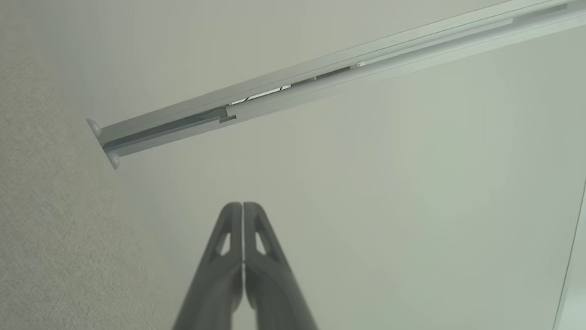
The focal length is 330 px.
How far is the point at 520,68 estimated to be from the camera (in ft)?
2.46

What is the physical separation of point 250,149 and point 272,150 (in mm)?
48

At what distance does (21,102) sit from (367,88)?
601 millimetres

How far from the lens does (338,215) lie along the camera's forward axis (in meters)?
0.81

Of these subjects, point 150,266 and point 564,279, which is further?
point 564,279

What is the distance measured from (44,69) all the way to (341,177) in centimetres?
61.1

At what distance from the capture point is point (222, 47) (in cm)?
59.7

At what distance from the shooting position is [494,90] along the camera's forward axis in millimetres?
759

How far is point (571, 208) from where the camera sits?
0.95m

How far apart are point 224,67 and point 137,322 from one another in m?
0.46

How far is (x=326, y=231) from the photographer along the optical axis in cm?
82.7

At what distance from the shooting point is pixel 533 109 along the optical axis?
798 mm

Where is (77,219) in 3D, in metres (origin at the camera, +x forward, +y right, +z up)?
(0.252, -0.181, -0.046)

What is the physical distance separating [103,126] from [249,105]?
0.29 m

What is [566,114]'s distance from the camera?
0.82 m

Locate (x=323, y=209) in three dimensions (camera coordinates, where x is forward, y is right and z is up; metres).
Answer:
(0.798, 0.072, -0.108)

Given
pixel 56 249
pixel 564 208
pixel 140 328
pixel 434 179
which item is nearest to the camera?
pixel 56 249

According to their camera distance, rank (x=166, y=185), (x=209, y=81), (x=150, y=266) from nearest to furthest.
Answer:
(x=150, y=266) < (x=209, y=81) < (x=166, y=185)

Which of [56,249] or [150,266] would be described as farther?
[150,266]

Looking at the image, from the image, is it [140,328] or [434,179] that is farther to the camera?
[434,179]

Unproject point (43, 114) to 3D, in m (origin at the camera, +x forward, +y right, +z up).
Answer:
(0.251, -0.209, 0.044)

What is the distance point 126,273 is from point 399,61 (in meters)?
0.62

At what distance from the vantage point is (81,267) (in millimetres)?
238
